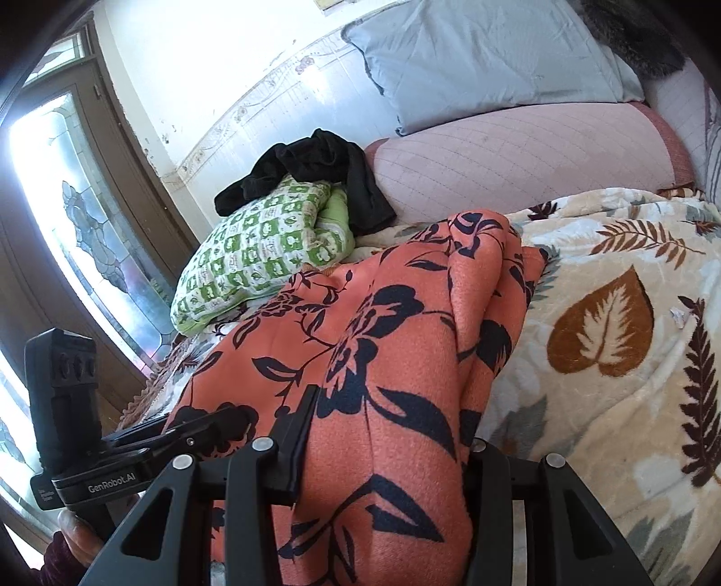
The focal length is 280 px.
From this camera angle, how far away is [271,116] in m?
0.68

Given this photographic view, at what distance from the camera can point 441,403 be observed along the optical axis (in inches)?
2.82

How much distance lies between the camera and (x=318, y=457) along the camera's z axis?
0.247ft

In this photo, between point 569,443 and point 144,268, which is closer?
point 569,443

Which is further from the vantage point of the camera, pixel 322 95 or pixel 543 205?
pixel 322 95

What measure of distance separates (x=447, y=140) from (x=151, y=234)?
1.14m

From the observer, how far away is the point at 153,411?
1.491 feet

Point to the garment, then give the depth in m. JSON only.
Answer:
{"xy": [383, 342], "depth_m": 0.089}

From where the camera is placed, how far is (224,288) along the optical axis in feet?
1.72

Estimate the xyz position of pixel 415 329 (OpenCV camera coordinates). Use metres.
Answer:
(0.016, 0.004, 0.087)

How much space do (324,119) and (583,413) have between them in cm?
87.6

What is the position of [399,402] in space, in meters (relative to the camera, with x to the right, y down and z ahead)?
(0.009, 0.023, 0.073)

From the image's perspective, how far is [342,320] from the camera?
20.1cm

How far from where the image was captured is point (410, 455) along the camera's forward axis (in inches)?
2.47

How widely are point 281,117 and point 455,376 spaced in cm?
93.4

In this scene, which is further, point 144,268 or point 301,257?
point 144,268

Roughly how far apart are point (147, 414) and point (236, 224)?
0.47 metres

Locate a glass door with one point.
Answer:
[81, 235]

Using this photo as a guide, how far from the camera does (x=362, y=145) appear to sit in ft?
2.26
